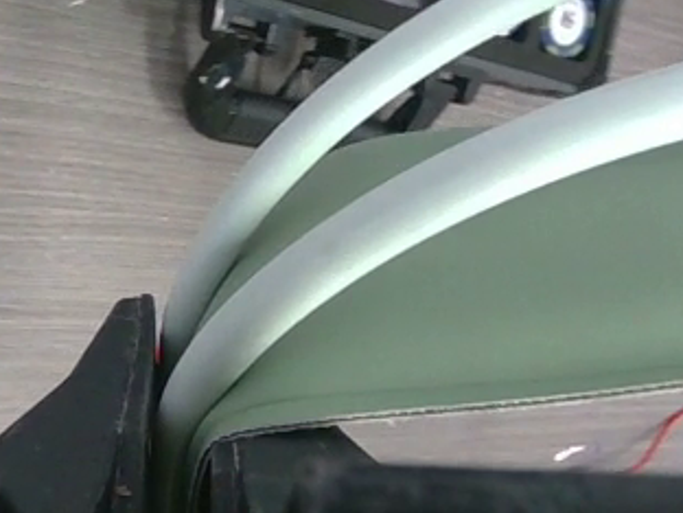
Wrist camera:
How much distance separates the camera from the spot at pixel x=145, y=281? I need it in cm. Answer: 44.4
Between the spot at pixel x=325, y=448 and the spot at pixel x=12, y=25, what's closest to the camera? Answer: spot at pixel x=325, y=448
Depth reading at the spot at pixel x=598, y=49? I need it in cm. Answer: 53.3
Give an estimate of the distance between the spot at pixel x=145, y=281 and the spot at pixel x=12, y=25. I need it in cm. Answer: 13.5
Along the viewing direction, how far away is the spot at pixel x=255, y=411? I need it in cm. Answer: 9.5
